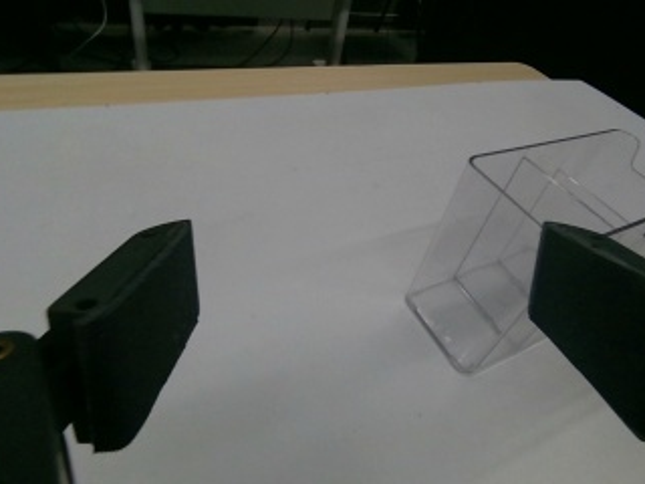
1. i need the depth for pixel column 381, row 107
433 millimeters
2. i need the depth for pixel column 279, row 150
355 millimeters
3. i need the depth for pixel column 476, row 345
222 millimeters
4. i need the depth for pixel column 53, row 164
300 millimeters
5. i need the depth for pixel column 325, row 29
2251 millimeters
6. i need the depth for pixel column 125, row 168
309 millimeters
